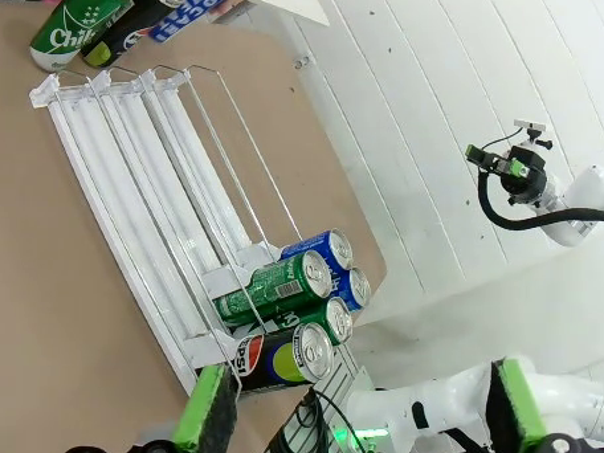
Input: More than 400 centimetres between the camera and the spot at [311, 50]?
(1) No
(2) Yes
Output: 1
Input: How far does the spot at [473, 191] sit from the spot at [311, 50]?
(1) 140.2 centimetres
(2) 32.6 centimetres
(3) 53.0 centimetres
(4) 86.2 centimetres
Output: 4
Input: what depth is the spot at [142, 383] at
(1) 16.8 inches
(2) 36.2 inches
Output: 1
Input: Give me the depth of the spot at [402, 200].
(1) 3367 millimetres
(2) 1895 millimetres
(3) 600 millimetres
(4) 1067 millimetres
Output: 2
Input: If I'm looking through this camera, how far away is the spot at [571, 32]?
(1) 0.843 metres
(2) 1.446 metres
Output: 2
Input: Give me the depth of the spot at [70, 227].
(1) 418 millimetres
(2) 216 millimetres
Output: 1
